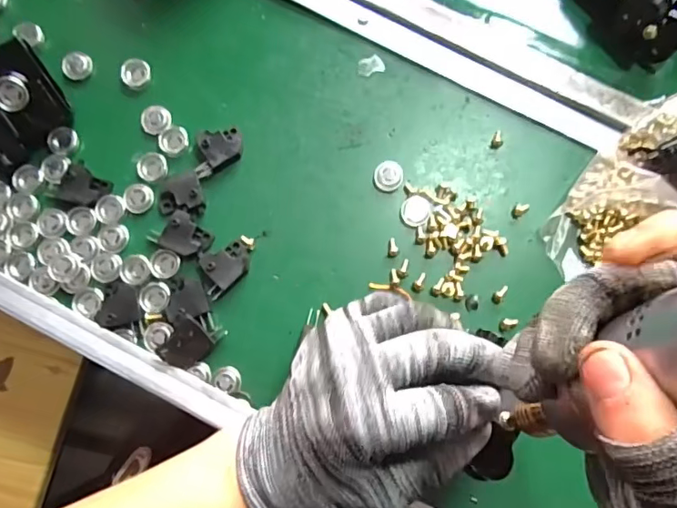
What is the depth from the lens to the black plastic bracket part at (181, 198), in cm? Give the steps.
Edges: (193, 172), (194, 219)
True size across the view ≈ 3.0 cm
Size in the image = sqrt((194 - 193)^2 + (219 - 172)^2) = 47 px
Focal length ≈ 520 px
Depth = focal length * true size / size in the image = 520 * 3.0 / 47 = 33.2 cm
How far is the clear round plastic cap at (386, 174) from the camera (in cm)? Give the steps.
Edges: (388, 160), (388, 192)
True size across the view ≈ 2.1 cm
Size in the image = 192 - 160 = 32 px
Depth = focal length * true size / size in the image = 520 * 2.1 / 32 = 34.1 cm
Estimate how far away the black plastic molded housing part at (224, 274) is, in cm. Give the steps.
Edges: (200, 271), (251, 250)
True size across the view ≈ 3.4 cm
Size in the image = sqrt((251 - 200)^2 + (271 - 250)^2) = 55 px
Depth = focal length * true size / size in the image = 520 * 3.4 / 55 = 32.1 cm
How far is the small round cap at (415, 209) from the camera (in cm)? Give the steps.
Edges: (415, 194), (415, 228)
True size across the view ≈ 2.1 cm
Size in the image = 228 - 194 = 34 px
Depth = focal length * true size / size in the image = 520 * 2.1 / 34 = 32.1 cm
